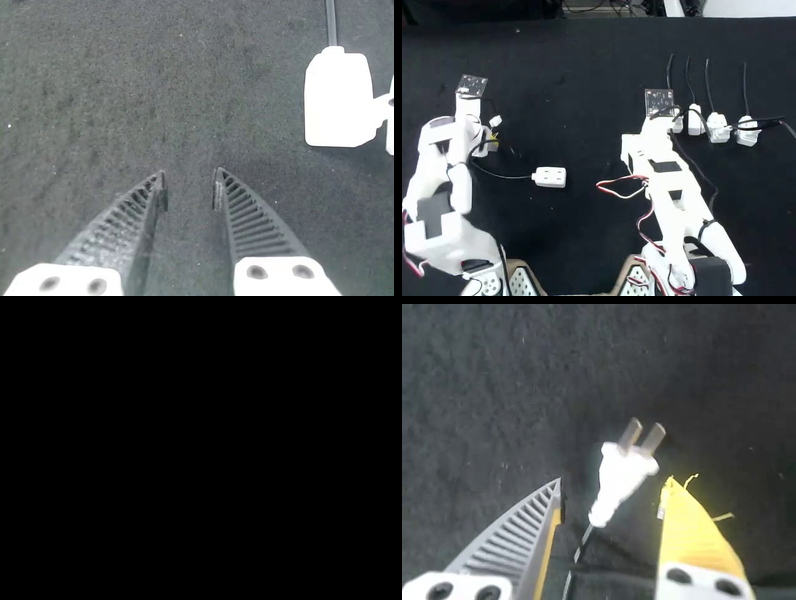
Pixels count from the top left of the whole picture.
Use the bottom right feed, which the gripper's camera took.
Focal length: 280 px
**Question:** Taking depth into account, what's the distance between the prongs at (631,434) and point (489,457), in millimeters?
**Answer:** 68 mm

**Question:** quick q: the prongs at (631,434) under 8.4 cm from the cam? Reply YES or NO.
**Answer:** NO

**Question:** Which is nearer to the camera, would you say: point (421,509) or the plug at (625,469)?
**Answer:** the plug at (625,469)

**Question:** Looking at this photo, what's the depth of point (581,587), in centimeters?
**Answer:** 13.6 cm

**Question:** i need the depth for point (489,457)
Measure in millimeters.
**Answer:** 134 mm

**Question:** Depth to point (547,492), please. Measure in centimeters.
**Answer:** 11.5 cm

